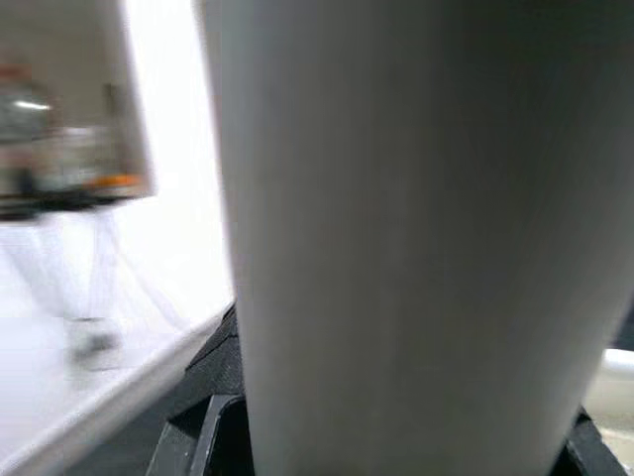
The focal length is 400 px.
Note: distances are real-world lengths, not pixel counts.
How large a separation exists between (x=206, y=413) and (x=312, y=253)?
36 mm

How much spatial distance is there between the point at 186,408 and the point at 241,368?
0.011m

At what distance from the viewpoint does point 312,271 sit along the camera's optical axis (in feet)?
0.165

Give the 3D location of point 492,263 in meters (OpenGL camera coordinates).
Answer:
(0.021, -0.003, -0.047)

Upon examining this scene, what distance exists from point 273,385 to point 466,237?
0.117 ft

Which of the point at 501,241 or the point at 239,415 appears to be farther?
the point at 239,415

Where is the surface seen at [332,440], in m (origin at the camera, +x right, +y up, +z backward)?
(0.002, -0.031, -0.060)

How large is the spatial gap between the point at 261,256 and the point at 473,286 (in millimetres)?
27

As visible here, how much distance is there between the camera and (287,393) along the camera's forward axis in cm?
6.0

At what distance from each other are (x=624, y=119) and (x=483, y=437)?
0.045 m

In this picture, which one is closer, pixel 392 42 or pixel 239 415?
pixel 392 42

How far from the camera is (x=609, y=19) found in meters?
0.040

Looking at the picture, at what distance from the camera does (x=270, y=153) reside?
1.88 inches

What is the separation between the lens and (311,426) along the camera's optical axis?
6.0 cm

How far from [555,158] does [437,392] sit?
1.30 inches

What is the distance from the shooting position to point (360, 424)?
0.190 feet

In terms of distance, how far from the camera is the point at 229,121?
0.165 ft

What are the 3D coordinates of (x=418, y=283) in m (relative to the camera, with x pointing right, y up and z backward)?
(0.012, -0.006, -0.048)

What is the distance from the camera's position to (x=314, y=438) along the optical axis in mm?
61

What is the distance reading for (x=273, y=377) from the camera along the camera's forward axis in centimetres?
6.0
